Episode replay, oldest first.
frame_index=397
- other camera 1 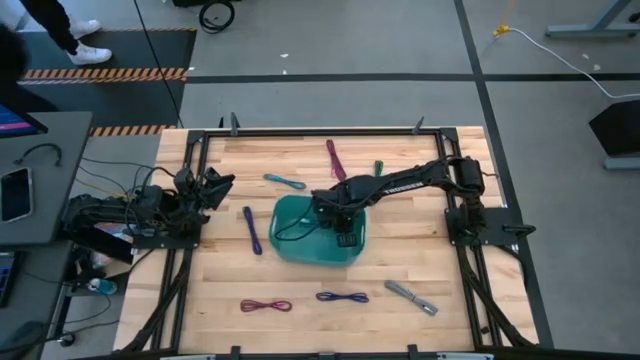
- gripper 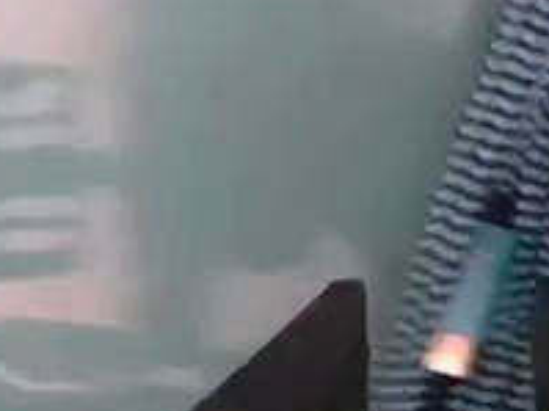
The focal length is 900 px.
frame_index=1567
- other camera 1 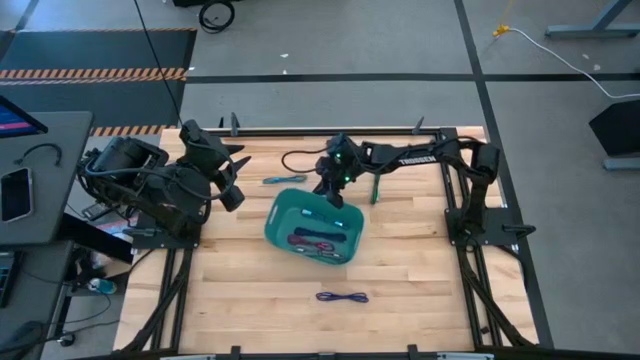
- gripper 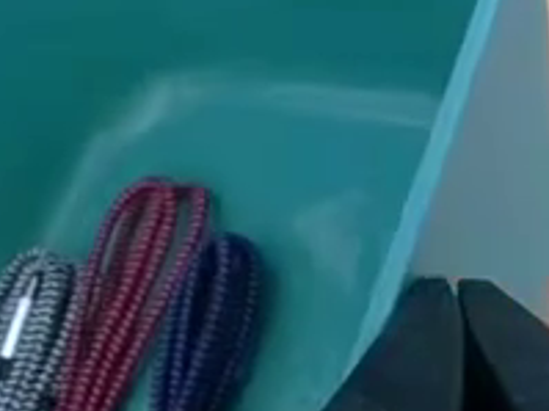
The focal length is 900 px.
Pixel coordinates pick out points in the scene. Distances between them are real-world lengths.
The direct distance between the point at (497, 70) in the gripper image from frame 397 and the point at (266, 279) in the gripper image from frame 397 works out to 1.9 inches.
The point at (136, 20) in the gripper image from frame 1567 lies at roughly 10.0 inches from the camera.
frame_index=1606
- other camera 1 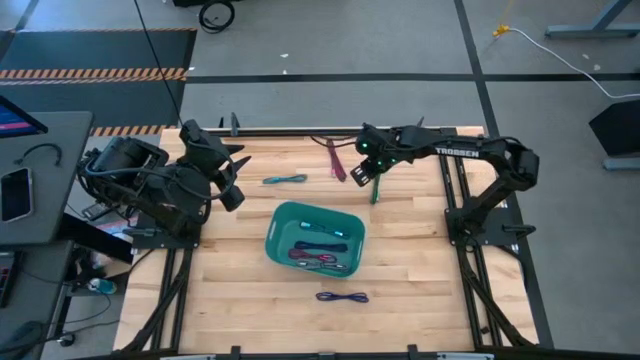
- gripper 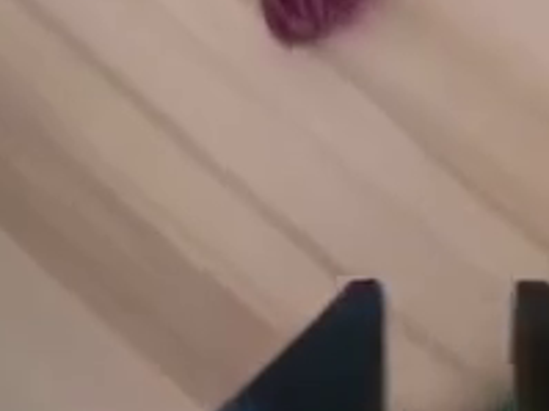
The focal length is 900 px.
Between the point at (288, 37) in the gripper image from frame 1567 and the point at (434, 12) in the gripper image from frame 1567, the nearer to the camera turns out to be the point at (434, 12) in the gripper image from frame 1567.
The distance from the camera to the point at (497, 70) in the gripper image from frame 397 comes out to 4.9 inches.
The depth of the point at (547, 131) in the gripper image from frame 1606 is 8.6 inches.
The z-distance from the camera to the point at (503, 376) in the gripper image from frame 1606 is 8.8 inches.
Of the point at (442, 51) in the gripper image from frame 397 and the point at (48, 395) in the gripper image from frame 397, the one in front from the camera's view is the point at (442, 51) in the gripper image from frame 397.
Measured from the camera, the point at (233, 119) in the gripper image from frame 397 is 5.5 inches away.
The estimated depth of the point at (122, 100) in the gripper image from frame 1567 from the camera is 10.9 inches.
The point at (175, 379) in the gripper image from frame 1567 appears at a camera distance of 9.1 inches.
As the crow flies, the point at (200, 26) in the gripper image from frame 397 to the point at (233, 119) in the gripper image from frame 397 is 0.6 inches.
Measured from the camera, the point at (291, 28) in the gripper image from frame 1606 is 8.8 inches away.
